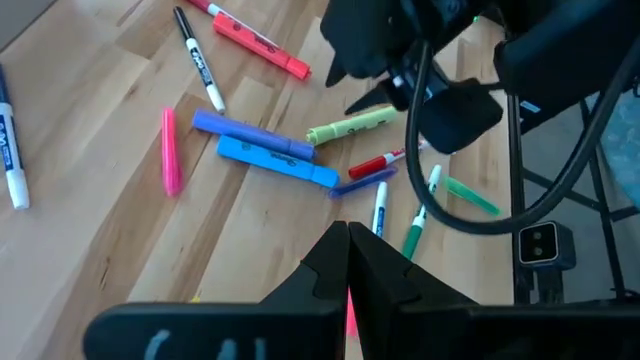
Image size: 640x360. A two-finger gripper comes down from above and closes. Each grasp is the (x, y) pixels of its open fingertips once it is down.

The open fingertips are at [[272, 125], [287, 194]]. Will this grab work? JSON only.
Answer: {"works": true}

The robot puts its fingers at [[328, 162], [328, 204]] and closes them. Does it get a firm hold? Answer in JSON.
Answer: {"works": true}

